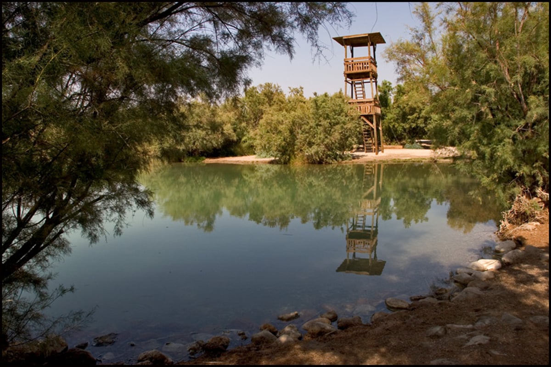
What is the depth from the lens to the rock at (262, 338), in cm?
464.5
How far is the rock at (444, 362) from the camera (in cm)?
324.2
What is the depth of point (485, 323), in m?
4.20
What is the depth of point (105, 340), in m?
4.82
